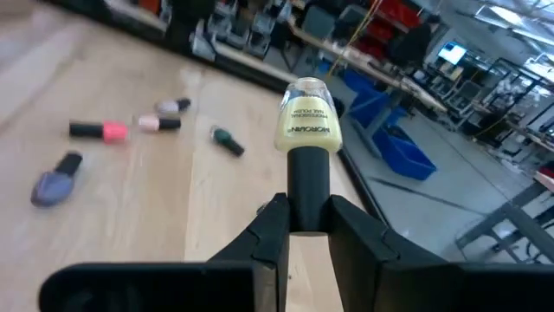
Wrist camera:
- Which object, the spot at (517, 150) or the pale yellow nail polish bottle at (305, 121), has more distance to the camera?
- The spot at (517, 150) is further away.
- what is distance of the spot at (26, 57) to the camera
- The depth is 1.2 feet.
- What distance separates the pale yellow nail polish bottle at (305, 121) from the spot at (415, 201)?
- Around 9.7 feet, point to point.
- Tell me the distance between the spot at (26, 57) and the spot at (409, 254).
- Approximately 1.7 feet.
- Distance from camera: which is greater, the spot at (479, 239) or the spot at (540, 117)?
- My answer is the spot at (540, 117).
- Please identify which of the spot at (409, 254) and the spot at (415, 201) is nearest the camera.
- Closer: the spot at (409, 254)
